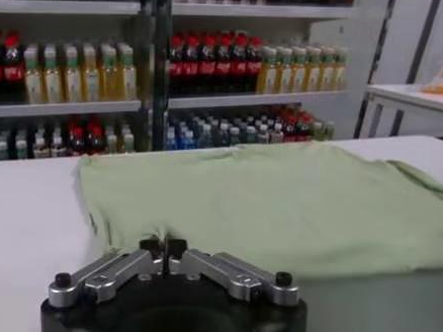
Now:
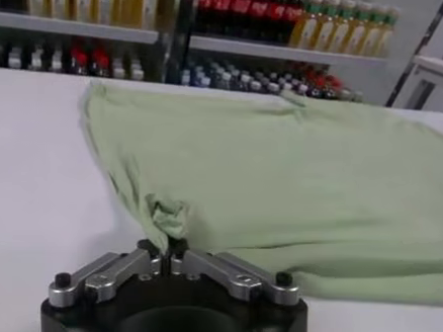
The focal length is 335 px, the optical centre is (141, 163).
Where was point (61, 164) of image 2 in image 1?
[65, 225]
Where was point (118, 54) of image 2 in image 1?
[110, 121]
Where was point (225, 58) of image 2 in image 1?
[204, 111]
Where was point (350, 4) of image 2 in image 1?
[302, 51]
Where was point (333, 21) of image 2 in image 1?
[290, 67]
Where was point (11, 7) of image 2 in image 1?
[14, 100]
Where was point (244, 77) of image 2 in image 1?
[223, 125]
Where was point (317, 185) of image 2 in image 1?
[250, 214]
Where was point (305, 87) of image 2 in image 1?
[280, 125]
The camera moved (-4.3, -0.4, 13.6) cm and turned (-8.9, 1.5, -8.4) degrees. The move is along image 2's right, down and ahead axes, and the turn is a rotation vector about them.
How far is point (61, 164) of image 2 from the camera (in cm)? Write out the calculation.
In image 1: (65, 225)
Lens distortion: small
Corrected for the turn = (65, 225) rotated by (8.9, -1.5, 8.4) degrees = (52, 160)
Shift in x = 52 - 61 = -9 px, too small to triangulate
Depth by eye: about 29.9 cm
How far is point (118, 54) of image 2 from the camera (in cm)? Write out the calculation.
In image 1: (110, 121)
Lens distortion: small
Corrected for the turn = (110, 121) rotated by (8.9, -1.5, 8.4) degrees = (111, 62)
Shift in y = 62 - 54 = 8 px, too small to triangulate
Depth by eye: about 134.2 cm
